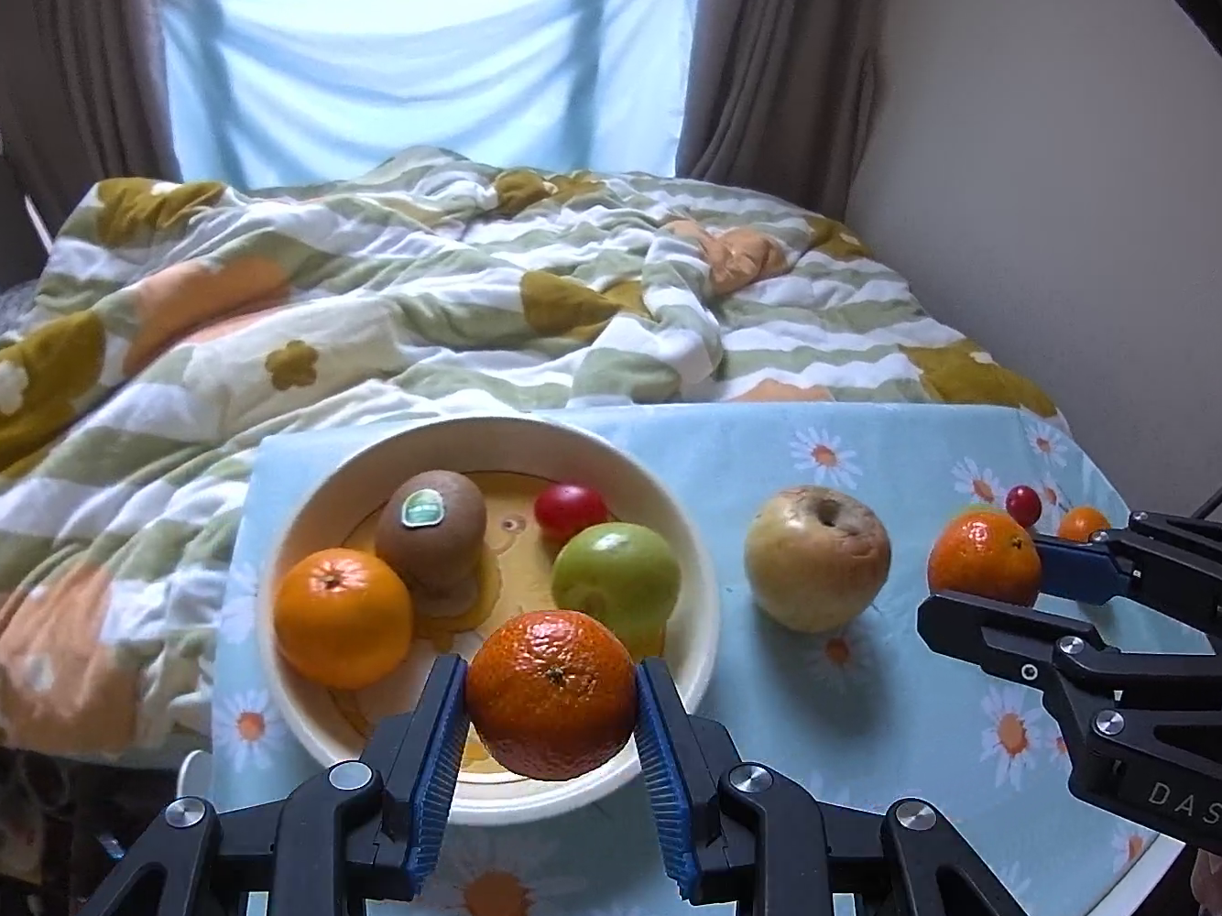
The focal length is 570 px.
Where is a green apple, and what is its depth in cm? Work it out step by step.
Location: (619, 572)
Edges: (567, 543), (671, 611)
Size in pixels = √((671 − 567)² + (611 − 543)²) = 124 px
Real size ≈ 5.1 cm
Distance = focal length × real size ÷ size in pixels = 570 × 5.1 ÷ 124 = 23.4 cm
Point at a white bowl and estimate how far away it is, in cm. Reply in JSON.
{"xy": [518, 444], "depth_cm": 29.5}
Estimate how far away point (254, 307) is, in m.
0.67
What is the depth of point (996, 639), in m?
0.11
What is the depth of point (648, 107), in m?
1.17
